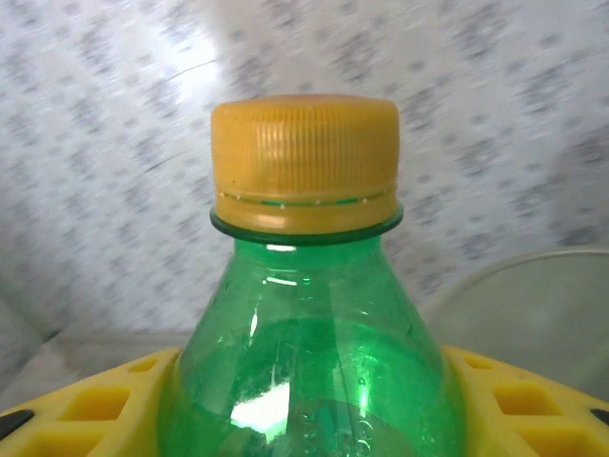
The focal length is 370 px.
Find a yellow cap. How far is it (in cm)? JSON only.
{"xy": [305, 164], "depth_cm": 6.7}
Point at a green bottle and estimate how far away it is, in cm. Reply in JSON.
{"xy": [311, 357], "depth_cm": 6.9}
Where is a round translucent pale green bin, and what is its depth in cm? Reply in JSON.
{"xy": [531, 311], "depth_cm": 31.3}
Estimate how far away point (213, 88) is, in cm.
42.2
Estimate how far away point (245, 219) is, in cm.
7.3
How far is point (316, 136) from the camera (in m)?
0.066
